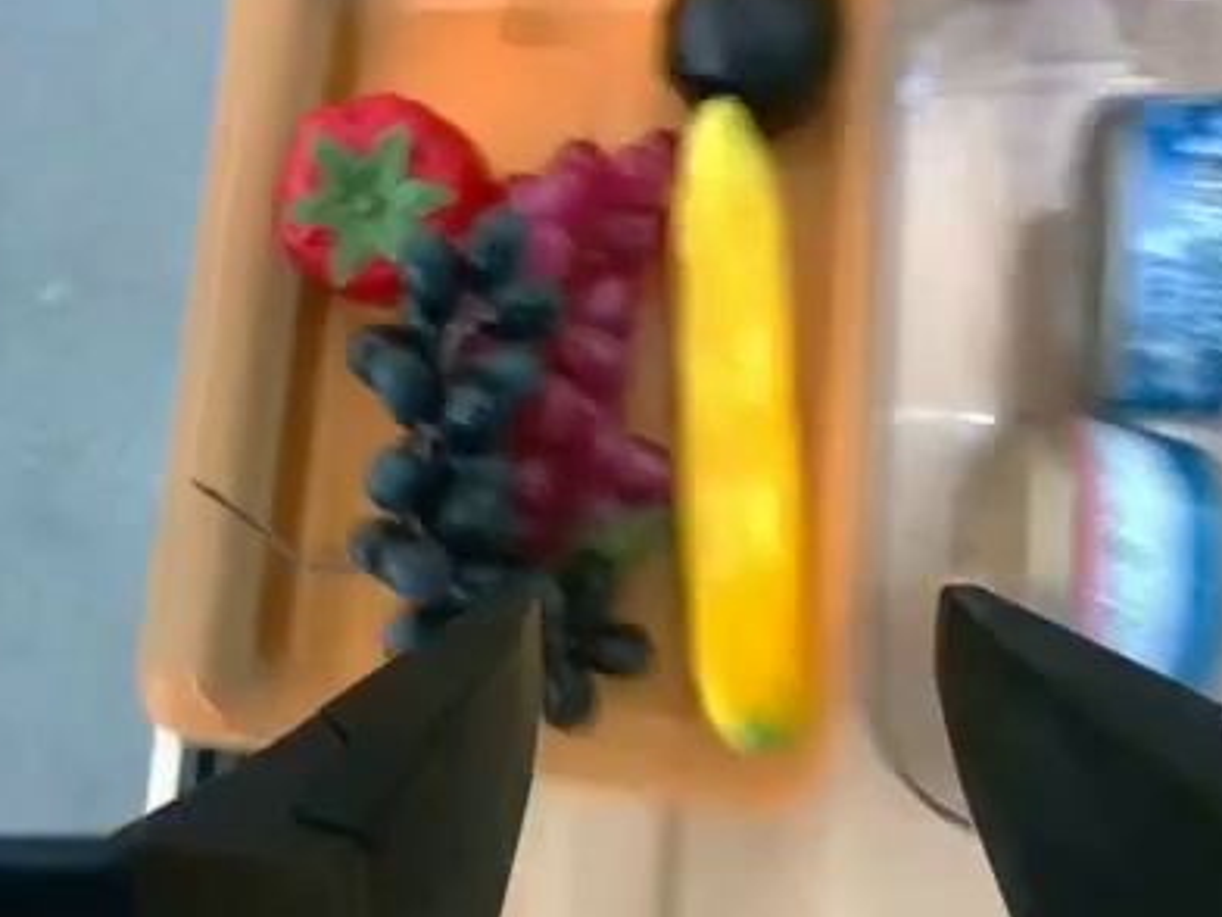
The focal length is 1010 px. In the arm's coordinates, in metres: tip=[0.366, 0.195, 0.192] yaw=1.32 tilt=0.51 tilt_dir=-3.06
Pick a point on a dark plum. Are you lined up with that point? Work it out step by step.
Dark plum: pixel (746, 17)
Going straight down, the gripper lands at: (807, 594)
Offset right in the picture ≈ -0.013 m
Offset up in the picture ≈ 0.160 m
Picture right, in the arm's axes = (cos(yaw), sin(yaw)) = (cos(1.32), sin(1.32)) = (0.248, 0.969)
Picture up, in the arm's axes = (-sin(yaw), cos(yaw)) = (-0.969, 0.248)
Move = offset right × picture right + offset up × picture up = -0.013 × (0.248, 0.969) + 0.160 × (-0.969, 0.248) = (-0.158, 0.027) m
Goal = tip + move = (0.366, 0.195) + (-0.158, 0.027) = (0.208, 0.222) m
Distance to move = √((-0.158)² + 0.027²) = 0.160 m
Lined up (within 0.02 m)? 0.160 ≥ 0.02, so no
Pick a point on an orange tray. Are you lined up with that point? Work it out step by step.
Orange tray: pixel (257, 344)
Going straight down, the gripper lands at: (807, 594)
Offset right in the picture ≈ -0.165 m
Offset up in the picture ≈ 0.075 m
Picture right, in the arm's axes = (cos(yaw), sin(yaw)) = (cos(1.32), sin(1.32)) = (0.248, 0.969)
Picture up, in the arm's axes = (-sin(yaw), cos(yaw)) = (-0.969, 0.248)
Move = offset right × picture right + offset up × picture up = -0.165 × (0.248, 0.969) + 0.075 × (-0.969, 0.248) = (-0.114, -0.141) m
Goal = tip + move = (0.366, 0.195) + (-0.114, -0.141) = (0.252, 0.054) m
Distance to move = √((-0.114)² + (-0.141)²) = 0.181 m
Lined up (within 0.02 m)? 0.181 ≥ 0.02, so no
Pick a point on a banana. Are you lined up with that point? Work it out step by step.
Banana: pixel (737, 410)
Going straight down, the gripper lands at: (807, 594)
Offset right in the picture ≈ -0.018 m
Offset up in the picture ≈ 0.051 m
Picture right, in the arm's axes = (cos(yaw), sin(yaw)) = (cos(1.32), sin(1.32)) = (0.248, 0.969)
Picture up, in the arm's axes = (-sin(yaw), cos(yaw)) = (-0.969, 0.248)
Move = offset right × picture right + offset up × picture up = -0.018 × (0.248, 0.969) + 0.051 × (-0.969, 0.248) = (-0.054, -0.005) m
Goal = tip + move = (0.366, 0.195) + (-0.054, -0.005) = (0.312, 0.190) m
Distance to move = √((-0.054)² + (-0.005)²) = 0.054 m
Lined up (within 0.02 m)? 0.054 ≥ 0.02, so no
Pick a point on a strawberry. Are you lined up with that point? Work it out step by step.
Strawberry: pixel (372, 188)
Going straight down, the gripper lands at: (807, 594)
Offset right in the picture ≈ -0.118 m
Offset up in the picture ≈ 0.113 m
Picture right, in the arm's axes = (cos(yaw), sin(yaw)) = (cos(1.32), sin(1.32)) = (0.248, 0.969)
Picture up, in the arm's axes = (-sin(yaw), cos(yaw)) = (-0.969, 0.248)
Move = offset right × picture right + offset up × picture up = -0.118 × (0.248, 0.969) + 0.113 × (-0.969, 0.248) = (-0.139, -0.086) m
Goal = tip + move = (0.366, 0.195) + (-0.139, -0.086) = (0.227, 0.109) m
Distance to move = √((-0.139)² + (-0.086)²) = 0.163 m
Lined up (within 0.02 m)? 0.163 ≥ 0.02, so no
